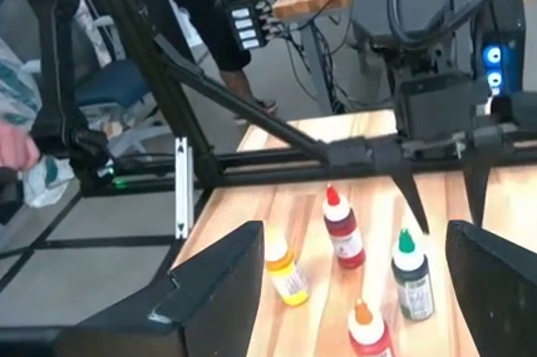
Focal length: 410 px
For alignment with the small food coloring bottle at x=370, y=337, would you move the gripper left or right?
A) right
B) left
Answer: A)
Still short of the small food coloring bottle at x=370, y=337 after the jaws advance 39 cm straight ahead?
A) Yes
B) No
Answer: B)
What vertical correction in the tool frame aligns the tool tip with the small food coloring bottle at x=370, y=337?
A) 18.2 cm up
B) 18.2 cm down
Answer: B)
